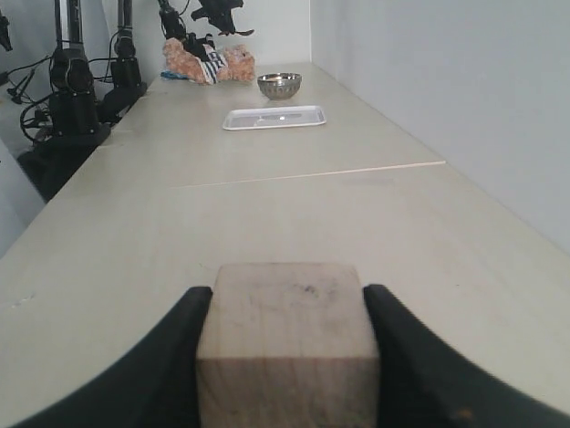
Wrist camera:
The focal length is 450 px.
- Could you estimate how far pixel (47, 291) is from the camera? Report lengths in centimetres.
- About 53.4 centimetres
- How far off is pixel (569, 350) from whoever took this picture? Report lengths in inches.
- About 16.0 inches
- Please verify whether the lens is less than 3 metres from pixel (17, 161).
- Yes
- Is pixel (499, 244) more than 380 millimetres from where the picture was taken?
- Yes
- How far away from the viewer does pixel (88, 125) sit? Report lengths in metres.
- About 1.058 metres
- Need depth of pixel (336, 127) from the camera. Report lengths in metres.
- About 1.060 metres
